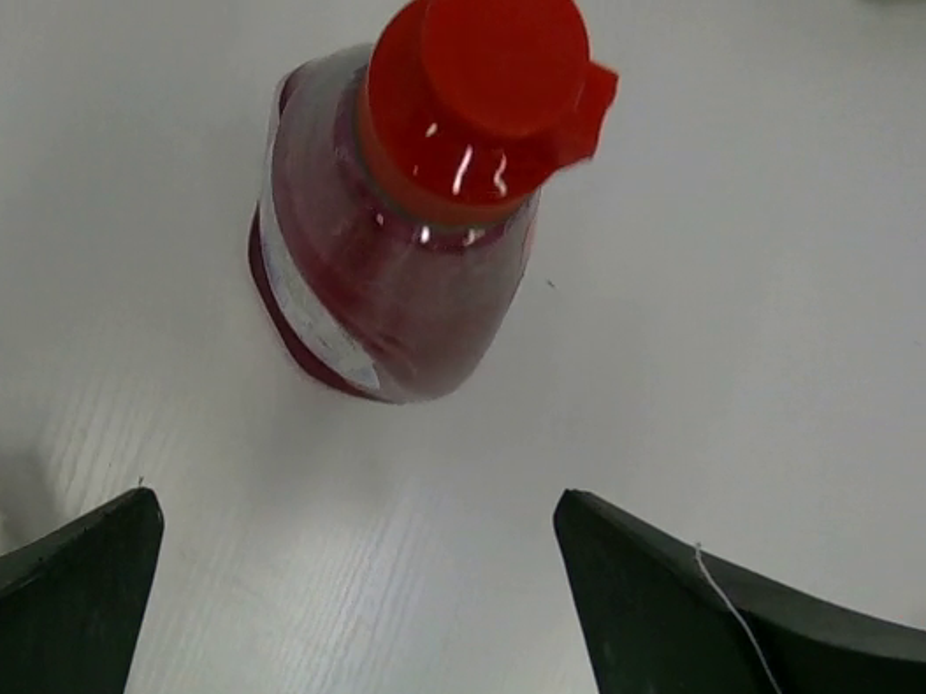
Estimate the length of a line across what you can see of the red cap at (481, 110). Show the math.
Actual span ~ 3.4 cm
Endpoints: (359, 110), (605, 110)
Span in the image = 605 - 359 = 246 px
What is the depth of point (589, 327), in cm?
30.0
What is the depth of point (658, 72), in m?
0.30
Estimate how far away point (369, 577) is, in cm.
28.7
